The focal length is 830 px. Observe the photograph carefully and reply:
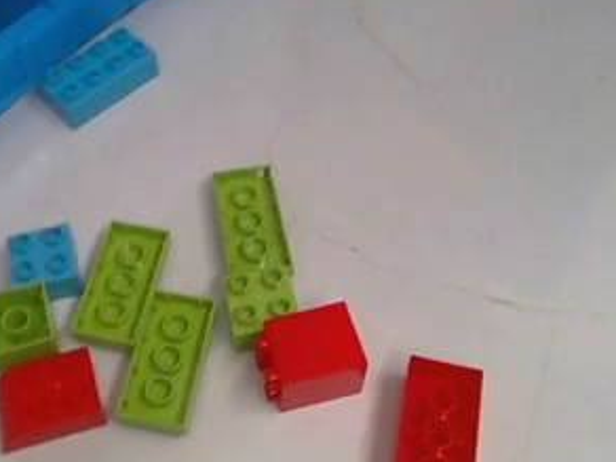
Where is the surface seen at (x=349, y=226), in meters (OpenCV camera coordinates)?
(0.020, -0.003, 0.435)

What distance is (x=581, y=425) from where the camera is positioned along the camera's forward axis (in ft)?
1.264

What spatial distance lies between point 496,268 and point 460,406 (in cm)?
8.6

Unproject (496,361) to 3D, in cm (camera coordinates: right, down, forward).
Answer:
(8.6, 5.9, 39.9)

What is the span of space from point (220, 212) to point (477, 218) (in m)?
0.133

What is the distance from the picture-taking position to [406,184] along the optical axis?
0.452 metres

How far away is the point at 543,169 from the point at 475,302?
0.094m

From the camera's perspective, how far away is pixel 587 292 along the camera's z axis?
1.385 feet

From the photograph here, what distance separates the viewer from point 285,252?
41.6 cm

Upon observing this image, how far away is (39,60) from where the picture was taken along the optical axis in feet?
1.463

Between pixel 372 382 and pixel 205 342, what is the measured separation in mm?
78

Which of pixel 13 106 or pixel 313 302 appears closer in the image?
pixel 313 302

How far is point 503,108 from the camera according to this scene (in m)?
0.484

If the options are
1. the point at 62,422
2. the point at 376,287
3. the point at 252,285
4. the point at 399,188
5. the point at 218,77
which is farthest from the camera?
the point at 218,77

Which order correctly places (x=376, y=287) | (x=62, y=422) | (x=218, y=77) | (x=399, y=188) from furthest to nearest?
(x=218, y=77) > (x=399, y=188) > (x=376, y=287) > (x=62, y=422)

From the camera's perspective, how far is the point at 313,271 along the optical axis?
1.378 ft

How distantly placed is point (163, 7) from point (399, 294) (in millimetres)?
244

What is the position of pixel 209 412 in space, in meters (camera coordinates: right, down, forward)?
(-0.045, 0.081, 0.377)

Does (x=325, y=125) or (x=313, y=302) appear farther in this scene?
(x=325, y=125)

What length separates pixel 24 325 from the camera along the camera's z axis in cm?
37.0

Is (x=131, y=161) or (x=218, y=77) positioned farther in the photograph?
(x=218, y=77)

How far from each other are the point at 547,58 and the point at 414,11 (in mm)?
85

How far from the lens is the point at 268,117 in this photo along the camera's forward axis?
47.3 cm
